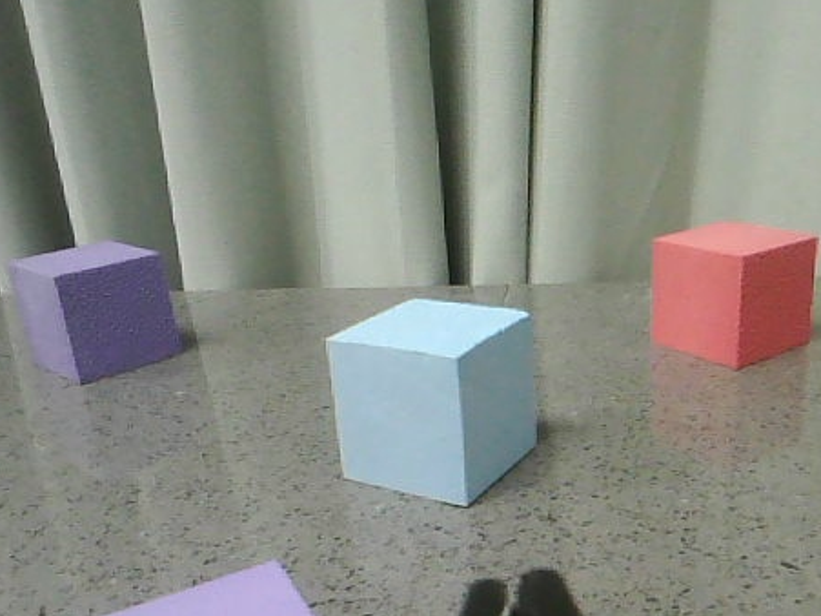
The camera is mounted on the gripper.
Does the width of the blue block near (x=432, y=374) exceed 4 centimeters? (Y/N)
Y
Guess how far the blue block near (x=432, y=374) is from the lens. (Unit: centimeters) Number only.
32.9
